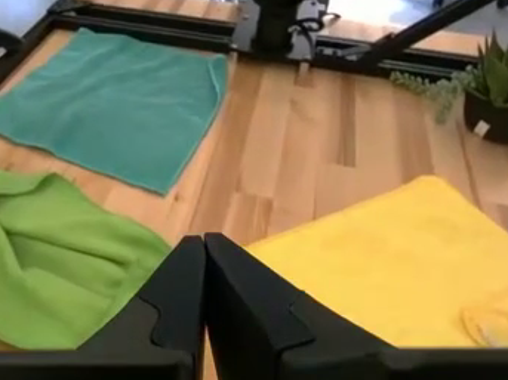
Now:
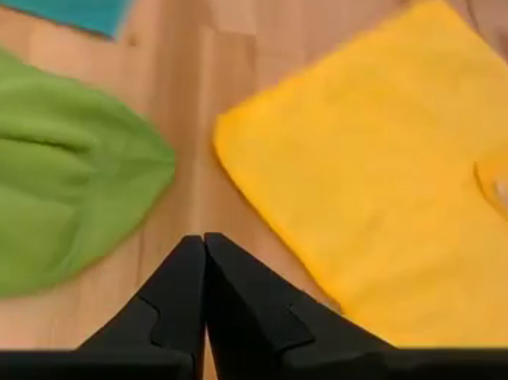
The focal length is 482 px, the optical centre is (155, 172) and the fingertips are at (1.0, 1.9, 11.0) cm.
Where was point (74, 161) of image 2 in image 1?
[116, 270]
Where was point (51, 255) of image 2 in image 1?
[86, 329]
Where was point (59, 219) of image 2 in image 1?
[98, 306]
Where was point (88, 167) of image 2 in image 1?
[124, 275]
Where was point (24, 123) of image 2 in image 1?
[89, 242]
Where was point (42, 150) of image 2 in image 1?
[96, 260]
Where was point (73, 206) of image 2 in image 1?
[108, 299]
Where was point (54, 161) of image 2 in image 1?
[102, 268]
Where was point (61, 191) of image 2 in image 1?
[102, 288]
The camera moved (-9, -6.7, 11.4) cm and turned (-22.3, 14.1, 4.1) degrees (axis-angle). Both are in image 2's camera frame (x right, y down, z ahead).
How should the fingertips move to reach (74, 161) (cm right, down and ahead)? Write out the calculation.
Same point in image 1: (116, 270)
Lens distortion: small
With the camera's turn undone = (116, 270) rotated by (22.3, -14.1, -4.1) degrees = (-9, 87)
Shift in x = -9 − 74 = -83 px
Pixels from centre = -9 − 155 = -164 px
Depth = (focal length × move right − pixels from centre × move ahead) ÷ shift = (482 × (-9) − (-164) × 11.4) ÷ (-83) = (-4338 − (-1869.6)) ÷ (-83) = -2468.4 ÷ (-83) = 29.7 cm
Right of the camera = (x − centre x) × depth ÷ focal length = (74 − 155) × 29.7 ÷ 482 = -5.0 cm
Down from the camera = (y − centre y) × depth ÷ focal length = (161 − 172) × 29.7 ÷ 482 = -0.7 cm
From the fingertips = (right, down, depth) − fingertips = (-5.0, -0.7, 29.7) − (1.0, 1.9, 11.0) = (-6.0, -2.6, 18.7) cm
Between the fingers? no
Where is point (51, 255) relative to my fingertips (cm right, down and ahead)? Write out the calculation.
Same point in image 1: (86, 329)
Lens distortion: small
With the camera's turn undone = (86, 329) rotated by (22.3, -14.1, -4.1) degrees = (-31, 148)
Shift in y = 148 − 255 = -107 px
Pixels from centre = 148 − 172 = -24 px
Depth = (focal length × move down − pixels from centre × move ahead) ÷ shift = (482 × (-6.7) − (-24) × 11.4) ÷ (-107) = (-3229.4 − (-273.6)) ÷ (-107) = -2955.8 ÷ (-107) = 27.6 cm
Right of the camera = (x − centre x) × depth ÷ focal length = (51 − 155) × 27.6 ÷ 482 = -6.0 cm
Down from the camera = (y − centre y) × depth ÷ focal length = (255 − 172) × 27.6 ÷ 482 = 4.8 cm
From the fingertips = (right, down, depth) − fingertips = (-6.0, 4.8, 27.6) − (1.0, 1.9, 11.0) = (-7.0, 2.9, 16.6) cm
Between the fingers? no
